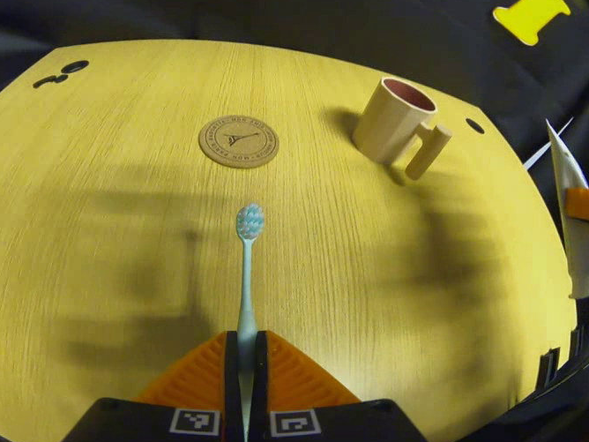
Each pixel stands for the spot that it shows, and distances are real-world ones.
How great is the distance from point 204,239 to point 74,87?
1.130 ft

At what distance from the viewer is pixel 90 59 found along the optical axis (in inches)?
12.71

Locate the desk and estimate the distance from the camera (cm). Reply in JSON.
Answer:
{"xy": [38, 243], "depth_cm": 16.4}

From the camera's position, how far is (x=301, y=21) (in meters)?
0.410

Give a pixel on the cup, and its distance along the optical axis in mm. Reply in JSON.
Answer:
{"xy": [391, 122], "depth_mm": 294}

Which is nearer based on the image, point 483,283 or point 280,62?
point 483,283

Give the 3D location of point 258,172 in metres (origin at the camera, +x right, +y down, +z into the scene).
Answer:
(-0.035, -0.056, 0.279)

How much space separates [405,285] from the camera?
0.819ft

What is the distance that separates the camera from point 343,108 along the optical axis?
39.9 cm

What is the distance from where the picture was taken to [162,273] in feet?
0.636

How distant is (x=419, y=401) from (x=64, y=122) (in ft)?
1.674

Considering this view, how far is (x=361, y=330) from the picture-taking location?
214 millimetres

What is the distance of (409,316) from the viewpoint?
0.232 metres

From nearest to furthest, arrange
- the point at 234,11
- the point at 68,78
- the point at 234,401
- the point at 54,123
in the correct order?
the point at 234,401, the point at 54,123, the point at 68,78, the point at 234,11

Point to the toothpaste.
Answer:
(581, 259)

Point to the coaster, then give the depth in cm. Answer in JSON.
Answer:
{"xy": [239, 142], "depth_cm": 29.2}

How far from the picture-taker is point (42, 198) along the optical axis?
185 millimetres

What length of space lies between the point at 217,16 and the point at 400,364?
0.627m

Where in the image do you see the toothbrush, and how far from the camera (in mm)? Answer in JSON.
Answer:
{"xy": [246, 268], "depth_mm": 150}

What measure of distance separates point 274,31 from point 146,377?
2.008 feet

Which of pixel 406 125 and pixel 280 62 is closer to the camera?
pixel 406 125

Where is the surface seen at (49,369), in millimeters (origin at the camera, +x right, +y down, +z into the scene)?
(-169, 128, 118)
